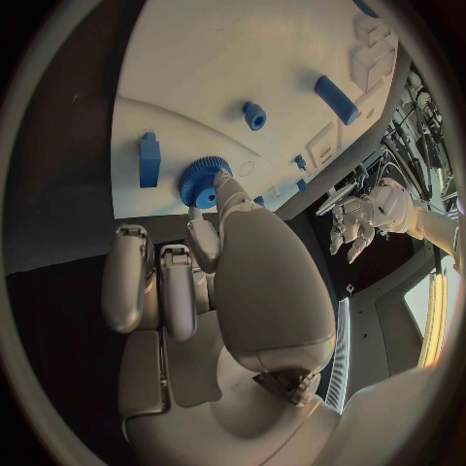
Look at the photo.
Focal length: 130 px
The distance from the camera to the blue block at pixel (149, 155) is 6.3 centimeters.
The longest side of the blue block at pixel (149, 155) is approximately 3.0 centimeters.
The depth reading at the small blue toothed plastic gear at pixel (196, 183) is 12.4 centimeters.
